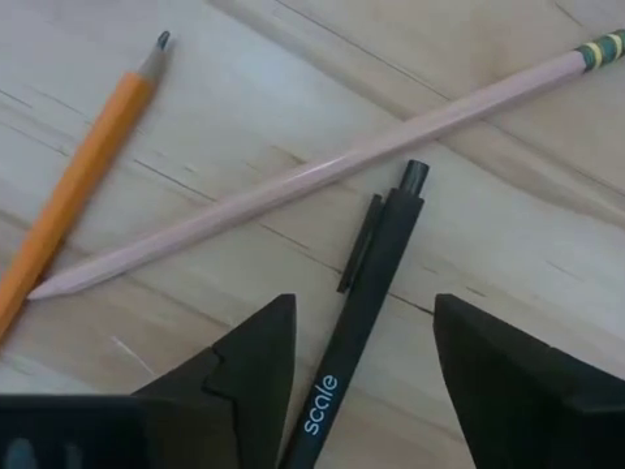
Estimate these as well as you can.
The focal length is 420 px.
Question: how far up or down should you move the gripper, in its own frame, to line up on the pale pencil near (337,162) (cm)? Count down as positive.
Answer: -3.4

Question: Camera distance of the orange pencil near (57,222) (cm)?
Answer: 11.1

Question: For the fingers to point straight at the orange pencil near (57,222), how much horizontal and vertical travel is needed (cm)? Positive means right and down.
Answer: -8.2, -2.0

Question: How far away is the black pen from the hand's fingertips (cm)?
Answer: 1.0

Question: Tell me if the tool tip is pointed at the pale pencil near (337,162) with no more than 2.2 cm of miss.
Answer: No

